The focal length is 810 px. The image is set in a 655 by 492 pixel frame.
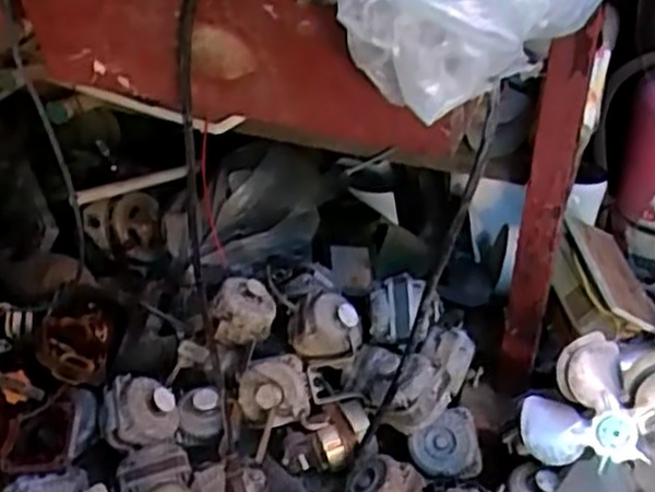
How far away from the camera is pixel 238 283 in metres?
1.044

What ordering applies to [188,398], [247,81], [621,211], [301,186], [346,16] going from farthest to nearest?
[301,186]
[621,211]
[188,398]
[247,81]
[346,16]

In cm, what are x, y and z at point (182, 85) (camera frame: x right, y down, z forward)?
(-10.1, -11.1, 56.4)

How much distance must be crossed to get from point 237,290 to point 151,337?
5.06 inches

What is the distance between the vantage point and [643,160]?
1.058 meters

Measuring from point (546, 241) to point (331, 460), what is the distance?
357 millimetres

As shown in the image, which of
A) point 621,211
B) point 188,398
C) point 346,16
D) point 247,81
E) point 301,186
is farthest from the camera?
point 301,186

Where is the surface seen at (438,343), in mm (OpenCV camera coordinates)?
(137, 121, 1000)

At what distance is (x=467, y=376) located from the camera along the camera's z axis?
3.344ft

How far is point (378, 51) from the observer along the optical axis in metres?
0.440

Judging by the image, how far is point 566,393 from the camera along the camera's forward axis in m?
0.860

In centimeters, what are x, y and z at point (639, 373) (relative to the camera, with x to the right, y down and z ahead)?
(32.7, 13.4, 85.7)

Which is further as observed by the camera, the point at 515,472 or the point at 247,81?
the point at 515,472

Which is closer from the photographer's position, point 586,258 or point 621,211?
point 586,258

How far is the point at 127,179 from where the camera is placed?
1.258 m

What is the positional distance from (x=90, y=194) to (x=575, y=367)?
28.42 inches

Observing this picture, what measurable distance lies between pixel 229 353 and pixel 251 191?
29.6 cm

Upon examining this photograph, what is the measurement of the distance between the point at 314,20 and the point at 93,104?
0.582 meters

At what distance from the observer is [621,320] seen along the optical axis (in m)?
0.940

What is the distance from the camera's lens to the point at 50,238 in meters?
1.238

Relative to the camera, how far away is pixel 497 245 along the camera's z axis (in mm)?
1131

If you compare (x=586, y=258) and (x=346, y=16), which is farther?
(x=586, y=258)

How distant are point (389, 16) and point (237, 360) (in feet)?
2.253
